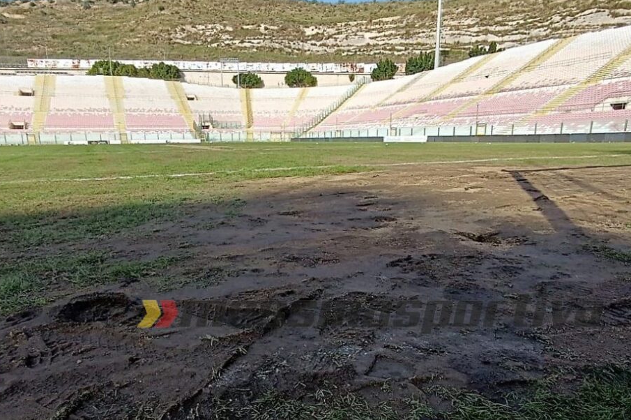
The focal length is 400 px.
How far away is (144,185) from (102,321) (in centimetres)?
510

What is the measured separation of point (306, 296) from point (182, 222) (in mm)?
2142

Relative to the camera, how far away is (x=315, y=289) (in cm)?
228

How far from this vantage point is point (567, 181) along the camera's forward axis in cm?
650

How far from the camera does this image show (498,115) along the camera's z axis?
107 ft

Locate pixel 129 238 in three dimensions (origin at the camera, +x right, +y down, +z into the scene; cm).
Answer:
(-158, 24, 331)

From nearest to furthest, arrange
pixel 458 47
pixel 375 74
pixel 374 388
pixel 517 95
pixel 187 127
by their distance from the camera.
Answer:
pixel 374 388 < pixel 517 95 < pixel 187 127 < pixel 375 74 < pixel 458 47

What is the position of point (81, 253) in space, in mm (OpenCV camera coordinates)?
(-1737, 322, 2882)

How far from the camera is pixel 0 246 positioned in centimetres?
304

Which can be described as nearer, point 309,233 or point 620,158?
point 309,233

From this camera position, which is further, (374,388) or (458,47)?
(458,47)

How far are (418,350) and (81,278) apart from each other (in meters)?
1.99

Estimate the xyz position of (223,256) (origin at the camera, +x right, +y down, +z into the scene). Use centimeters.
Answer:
(-67, 34, 289)

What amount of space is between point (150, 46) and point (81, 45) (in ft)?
39.7

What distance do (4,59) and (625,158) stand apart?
213ft

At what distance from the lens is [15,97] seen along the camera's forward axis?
40.1 m

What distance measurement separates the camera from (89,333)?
1.77 metres

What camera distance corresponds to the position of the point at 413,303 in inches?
83.5

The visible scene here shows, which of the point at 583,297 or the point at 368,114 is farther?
the point at 368,114

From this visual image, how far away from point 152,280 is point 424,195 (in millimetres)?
3991

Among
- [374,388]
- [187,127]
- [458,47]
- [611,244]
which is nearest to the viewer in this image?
[374,388]

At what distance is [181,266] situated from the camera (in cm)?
265

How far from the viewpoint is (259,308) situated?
2.02 m
